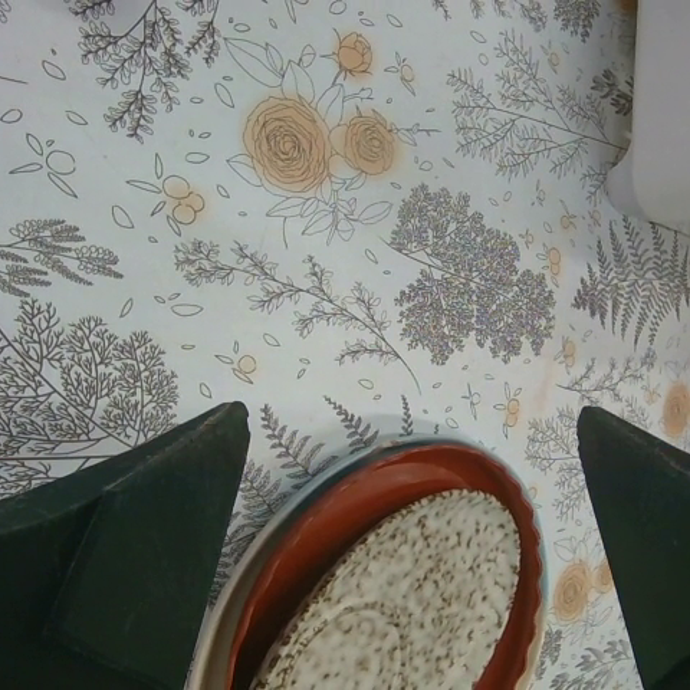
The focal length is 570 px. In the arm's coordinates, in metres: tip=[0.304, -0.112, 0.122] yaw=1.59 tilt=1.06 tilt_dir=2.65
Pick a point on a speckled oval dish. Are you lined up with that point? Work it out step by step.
Speckled oval dish: at (407, 611)
Going straight down, the gripper lands at: (248, 391)
Error right in the image ≈ 0.070 m
Error up in the image ≈ -0.106 m
Image right, in the arm's axes = (cos(yaw), sin(yaw)) = (cos(1.59), sin(1.59)) = (-0.019, 1.000)
Image up, in the arm's axes = (-sin(yaw), cos(yaw)) = (-1.000, -0.019)
Move = error right × image right + error up × image up = 0.070 × (-0.019, 1.000) + (-0.106) × (-1.000, -0.019) = (0.105, 0.072) m
New position = tip + move = (0.304, -0.112) + (0.105, 0.072) = (0.409, -0.040) m
Length of the move = √(0.105² + 0.072²) = 0.127 m
Lined up (within 0.02 m)? 0.127 ≥ 0.02, so no
